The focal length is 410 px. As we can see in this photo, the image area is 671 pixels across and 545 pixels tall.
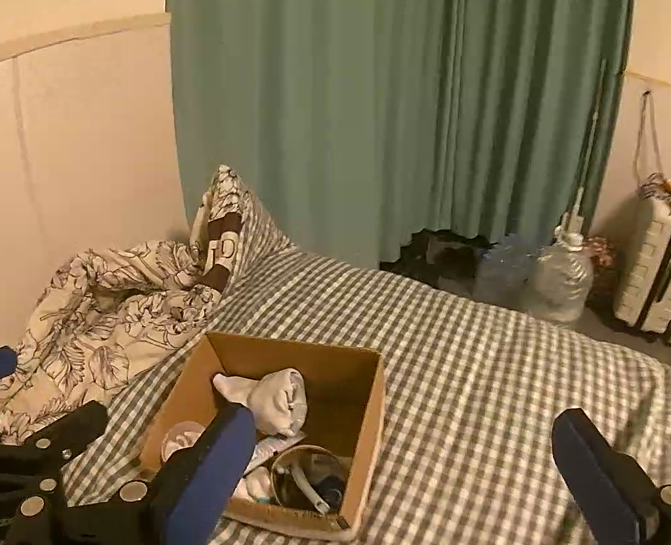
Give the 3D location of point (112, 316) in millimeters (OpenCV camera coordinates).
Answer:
(-381, 66, 609)

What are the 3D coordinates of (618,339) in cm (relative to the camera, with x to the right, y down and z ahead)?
(126.9, 29.3, 148.9)

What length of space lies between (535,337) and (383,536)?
0.375m

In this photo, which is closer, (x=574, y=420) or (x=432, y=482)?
(x=574, y=420)

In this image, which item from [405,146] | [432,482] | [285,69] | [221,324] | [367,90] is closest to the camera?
[432,482]

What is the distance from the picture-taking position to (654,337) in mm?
1441

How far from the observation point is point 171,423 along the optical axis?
40.1 centimetres

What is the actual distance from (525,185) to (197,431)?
80.85 inches

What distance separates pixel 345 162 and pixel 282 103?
0.394m

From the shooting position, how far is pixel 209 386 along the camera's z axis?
1.577ft

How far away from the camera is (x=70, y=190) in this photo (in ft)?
2.002

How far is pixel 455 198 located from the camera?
2.269 meters

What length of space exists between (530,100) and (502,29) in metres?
0.413

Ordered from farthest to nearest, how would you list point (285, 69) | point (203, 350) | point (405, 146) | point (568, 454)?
point (405, 146) → point (285, 69) → point (203, 350) → point (568, 454)

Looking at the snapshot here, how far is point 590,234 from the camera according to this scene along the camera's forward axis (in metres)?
1.854

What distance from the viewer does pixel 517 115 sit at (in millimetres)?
1848

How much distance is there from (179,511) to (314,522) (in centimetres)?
28.8

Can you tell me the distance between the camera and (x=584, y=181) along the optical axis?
1.809 meters

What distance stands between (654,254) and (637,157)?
0.572 meters

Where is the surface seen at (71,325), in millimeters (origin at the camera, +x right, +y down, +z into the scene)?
(-466, 81, 593)

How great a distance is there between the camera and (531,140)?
1859mm

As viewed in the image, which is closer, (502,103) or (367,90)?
(367,90)

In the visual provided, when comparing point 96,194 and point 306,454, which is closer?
point 306,454
